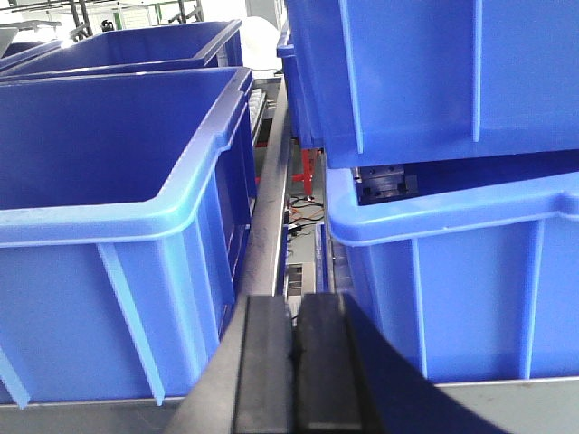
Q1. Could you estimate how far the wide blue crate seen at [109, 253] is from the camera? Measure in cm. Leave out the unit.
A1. 25.2

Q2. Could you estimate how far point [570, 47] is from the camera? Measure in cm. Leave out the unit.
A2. 27.0

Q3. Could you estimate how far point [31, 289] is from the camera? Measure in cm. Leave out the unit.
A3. 27.3

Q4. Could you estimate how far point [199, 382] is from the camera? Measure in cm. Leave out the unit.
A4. 8.1

